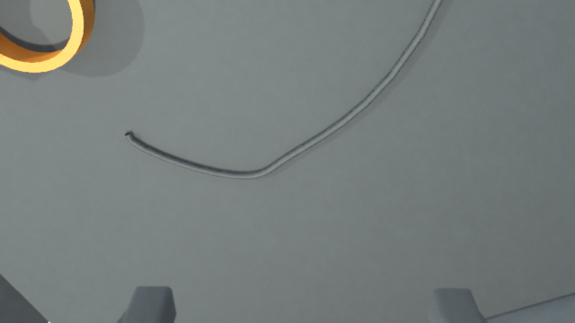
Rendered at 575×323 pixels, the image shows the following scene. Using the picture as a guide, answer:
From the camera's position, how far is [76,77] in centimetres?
39.5

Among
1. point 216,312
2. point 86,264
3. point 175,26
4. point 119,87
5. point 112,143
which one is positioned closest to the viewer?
point 175,26

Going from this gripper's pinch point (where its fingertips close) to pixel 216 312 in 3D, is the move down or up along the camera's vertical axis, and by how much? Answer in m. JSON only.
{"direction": "down", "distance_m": 0.134}

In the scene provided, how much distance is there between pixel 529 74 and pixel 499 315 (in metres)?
0.309

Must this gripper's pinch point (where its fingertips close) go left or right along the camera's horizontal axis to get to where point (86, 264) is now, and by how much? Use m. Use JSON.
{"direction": "left", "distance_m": 0.211}

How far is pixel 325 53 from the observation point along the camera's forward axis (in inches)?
15.23

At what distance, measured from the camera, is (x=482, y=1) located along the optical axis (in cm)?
36.7

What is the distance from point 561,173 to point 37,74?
1.537ft

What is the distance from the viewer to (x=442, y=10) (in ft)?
1.215

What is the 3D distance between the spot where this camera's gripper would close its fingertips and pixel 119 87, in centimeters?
32.9

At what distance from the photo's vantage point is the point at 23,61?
1.195 ft

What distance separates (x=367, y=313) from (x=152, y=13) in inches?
15.12

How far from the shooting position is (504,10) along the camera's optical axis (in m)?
0.371

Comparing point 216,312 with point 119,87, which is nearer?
point 119,87

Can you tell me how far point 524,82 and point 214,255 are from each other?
0.329m

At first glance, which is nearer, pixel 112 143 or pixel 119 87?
pixel 119 87

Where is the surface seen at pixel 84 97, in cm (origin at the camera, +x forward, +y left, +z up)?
(40.4, 16.9, 5.4)

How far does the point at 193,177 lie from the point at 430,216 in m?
0.231

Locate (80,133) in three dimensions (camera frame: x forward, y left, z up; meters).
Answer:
(0.421, 0.181, 0.025)

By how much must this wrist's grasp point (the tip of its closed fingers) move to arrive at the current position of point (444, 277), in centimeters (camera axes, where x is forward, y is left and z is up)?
(39.5, -16.3, -8.9)

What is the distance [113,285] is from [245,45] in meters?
0.302

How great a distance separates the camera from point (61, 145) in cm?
42.7

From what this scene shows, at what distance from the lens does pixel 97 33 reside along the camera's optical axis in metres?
0.377

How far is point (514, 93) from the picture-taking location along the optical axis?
1.333ft

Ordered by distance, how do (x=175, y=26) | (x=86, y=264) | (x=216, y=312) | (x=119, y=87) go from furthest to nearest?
(x=216, y=312) > (x=86, y=264) > (x=119, y=87) > (x=175, y=26)

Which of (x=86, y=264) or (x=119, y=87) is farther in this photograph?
(x=86, y=264)

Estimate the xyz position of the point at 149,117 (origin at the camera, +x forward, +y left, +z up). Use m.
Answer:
(0.414, 0.118, 0.037)
